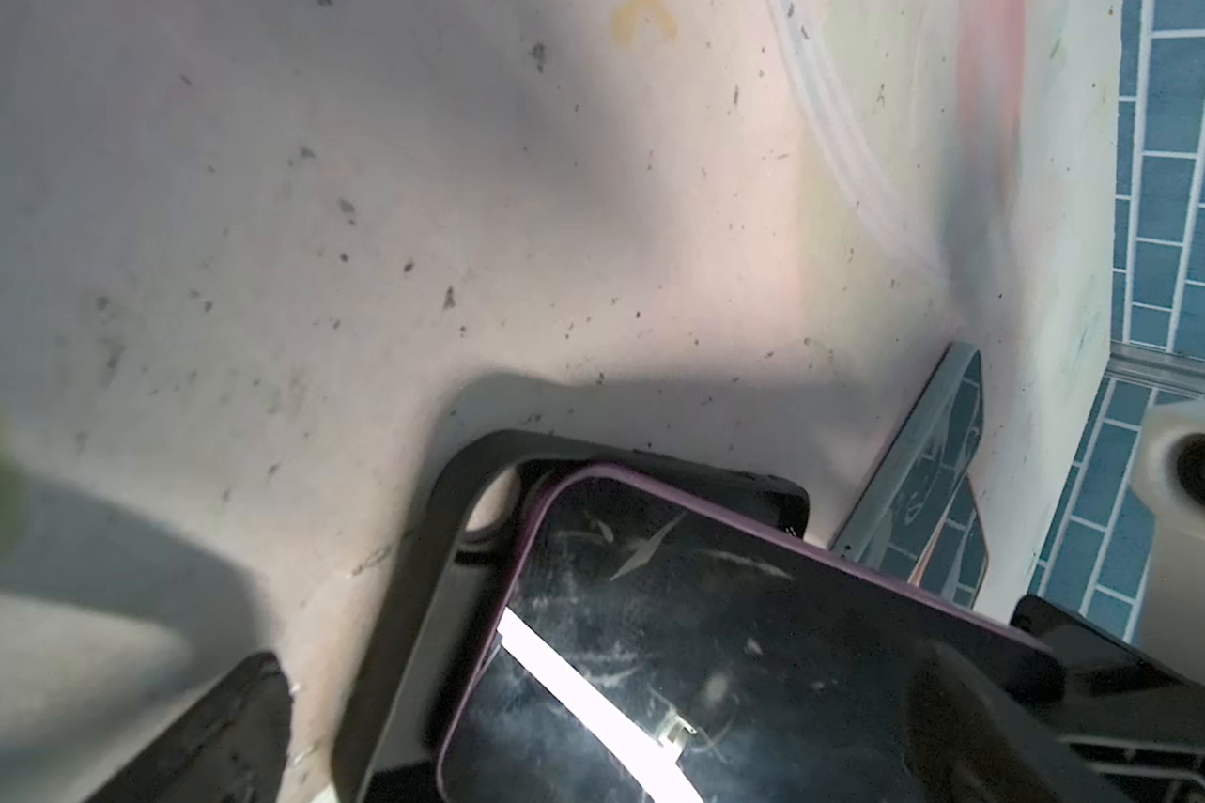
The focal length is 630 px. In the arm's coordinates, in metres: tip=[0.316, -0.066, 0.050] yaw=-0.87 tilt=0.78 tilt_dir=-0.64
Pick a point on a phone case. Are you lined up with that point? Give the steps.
Phone case: pixel (418, 574)
Spot straight below the gripper: (464, 568)
Gap right in the picture ≈ -0.007 m
Gap up in the picture ≈ 0.001 m
Picture right, in the arm's axes = (cos(yaw), sin(yaw)) = (cos(-0.87), sin(-0.87)) = (0.645, -0.764)
Picture up, in the arm's axes = (-sin(yaw), cos(yaw)) = (0.764, 0.645)
Move = gap right × picture right + gap up × picture up = -0.007 × (0.645, -0.764) + 0.001 × (0.764, 0.645) = (-0.004, 0.006) m
Target = tip + move = (0.316, -0.066) + (-0.004, 0.006) = (0.312, -0.060) m
Distance to move = √((-0.004)² + 0.006²) = 0.007 m
Lined up (within 0.02 m)? 0.007 < 0.02, so yes
